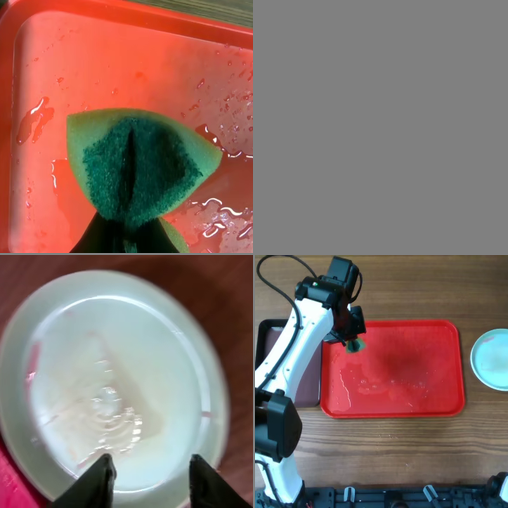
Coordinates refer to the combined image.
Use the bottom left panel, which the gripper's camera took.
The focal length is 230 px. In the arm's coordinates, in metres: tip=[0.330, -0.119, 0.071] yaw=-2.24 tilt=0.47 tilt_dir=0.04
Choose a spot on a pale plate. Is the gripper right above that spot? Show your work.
Pale plate: pixel (160, 347)
Spot straight below the gripper: (184, 420)
Error right in the picture ≈ -0.018 m
Error up in the picture ≈ 0.053 m
Picture right, in the arm's axes = (cos(yaw), sin(yaw)) = (cos(-2.24), sin(-2.24)) = (-0.620, -0.784)
Picture up, in the arm's axes = (-sin(yaw), cos(yaw)) = (0.784, -0.620)
Move = error right × picture right + error up × picture up = -0.018 × (-0.620, -0.784) + 0.053 × (0.784, -0.620) = (0.053, -0.019) m
New position = tip + move = (0.330, -0.119) + (0.053, -0.019) = (0.383, -0.138) m
Length of the move = √(0.053² + (-0.019)²) = 0.056 m
Lined up (within 0.02 m)? 0.056 ≥ 0.02, so no
